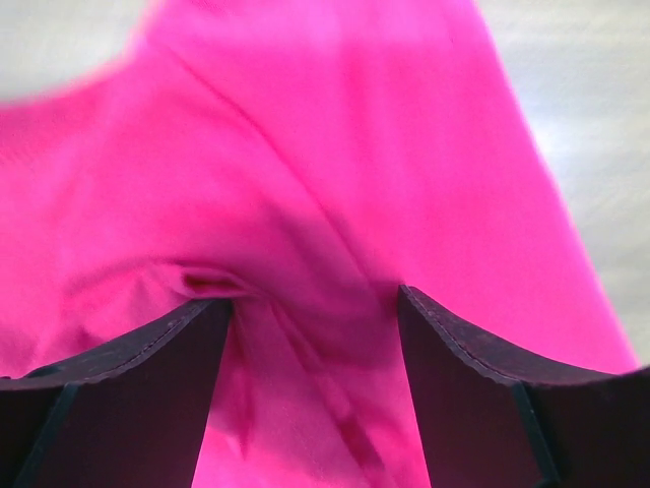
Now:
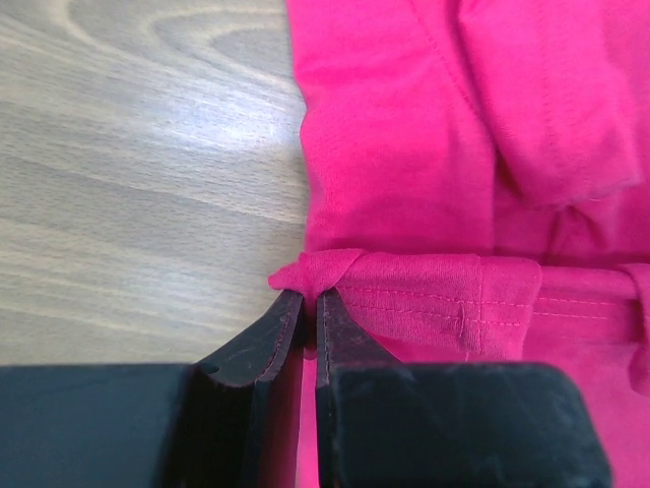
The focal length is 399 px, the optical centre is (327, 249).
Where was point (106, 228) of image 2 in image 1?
out of view
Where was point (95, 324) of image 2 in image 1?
out of view
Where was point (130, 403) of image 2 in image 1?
on the gripper
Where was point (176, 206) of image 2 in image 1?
out of view
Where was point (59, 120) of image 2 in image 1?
out of view
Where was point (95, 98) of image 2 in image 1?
out of view
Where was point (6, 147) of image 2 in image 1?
out of view
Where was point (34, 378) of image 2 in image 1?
on the gripper
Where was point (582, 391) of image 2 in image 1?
on the gripper
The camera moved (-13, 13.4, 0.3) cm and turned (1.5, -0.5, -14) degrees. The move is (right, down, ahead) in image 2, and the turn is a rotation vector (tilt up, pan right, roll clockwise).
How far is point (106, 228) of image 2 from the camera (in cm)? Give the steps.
Same point in image 1: out of view, so can't triangulate
Depth by eye ≈ 17.3 cm
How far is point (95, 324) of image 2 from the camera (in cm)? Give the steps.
Same point in image 1: out of view, so can't triangulate
Depth by eye ≈ 18.3 cm
